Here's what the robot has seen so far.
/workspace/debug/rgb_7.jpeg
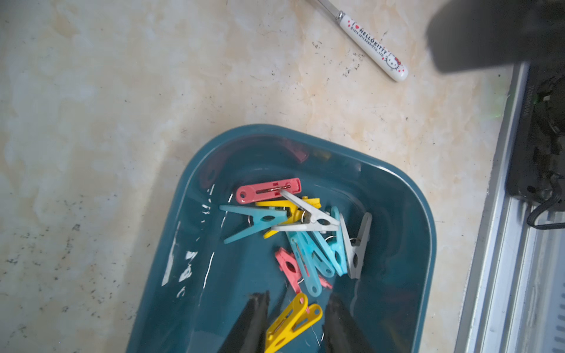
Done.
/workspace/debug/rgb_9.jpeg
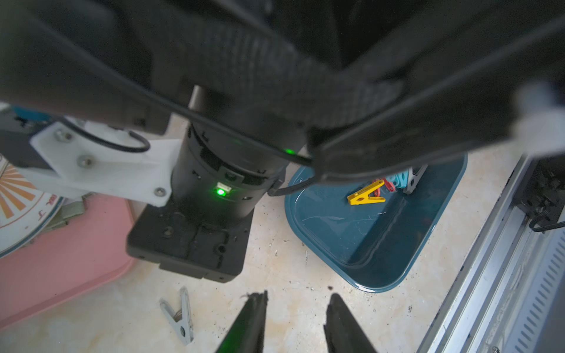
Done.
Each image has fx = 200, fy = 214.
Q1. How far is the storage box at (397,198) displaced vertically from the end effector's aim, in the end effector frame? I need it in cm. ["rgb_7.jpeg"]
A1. Estimate: 1.7 cm up.

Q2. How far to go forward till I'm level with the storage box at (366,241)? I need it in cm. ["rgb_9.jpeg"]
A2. That'd be 15.6 cm.

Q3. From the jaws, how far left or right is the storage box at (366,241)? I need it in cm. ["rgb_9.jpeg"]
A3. Something like 11.1 cm to the right.

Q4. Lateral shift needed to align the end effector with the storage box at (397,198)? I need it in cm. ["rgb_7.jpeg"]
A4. 7.7 cm to the right, more or less.

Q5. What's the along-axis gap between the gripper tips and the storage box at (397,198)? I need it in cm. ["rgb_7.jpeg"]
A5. Roughly 5.9 cm.

